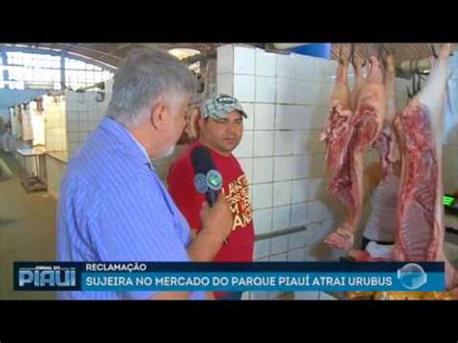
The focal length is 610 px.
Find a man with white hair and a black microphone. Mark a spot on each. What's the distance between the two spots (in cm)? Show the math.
Man with white hair: at (132, 183), depth ≈ 148.9 cm
Black microphone: at (206, 175), depth ≈ 162.2 cm
Gap in the image plane ≈ 17.5 cm
Depth gap = 162.2 − 148.9 = 13.3 cm
Straight-line distance = √(gap in the image plane² + depth gap²) = √(17.5² + 13.3²) = 22.0 cm
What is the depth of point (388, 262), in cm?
167.6
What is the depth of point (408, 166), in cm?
170.1
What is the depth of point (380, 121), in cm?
169.8
